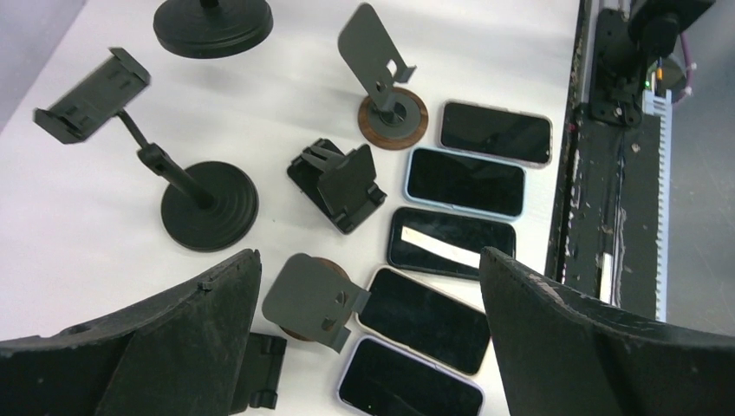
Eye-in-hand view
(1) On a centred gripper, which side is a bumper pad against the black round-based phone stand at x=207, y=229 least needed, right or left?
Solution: Right
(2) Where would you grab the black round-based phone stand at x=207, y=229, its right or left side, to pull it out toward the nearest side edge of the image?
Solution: Left
